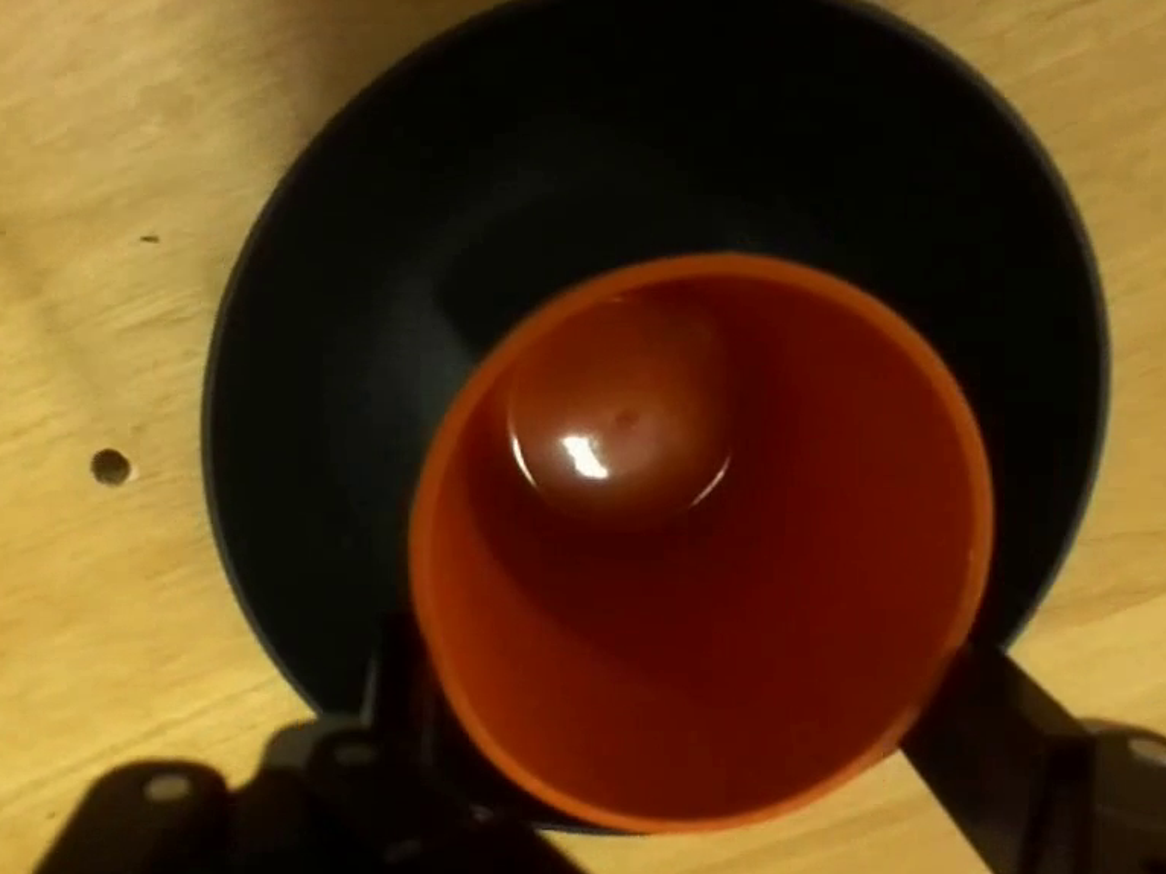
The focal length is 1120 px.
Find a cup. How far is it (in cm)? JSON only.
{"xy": [713, 609], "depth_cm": 20.1}
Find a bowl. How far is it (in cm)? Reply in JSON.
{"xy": [347, 350], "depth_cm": 24.2}
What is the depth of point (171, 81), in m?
0.24
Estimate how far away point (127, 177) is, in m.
0.25
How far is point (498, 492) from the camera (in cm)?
21.5
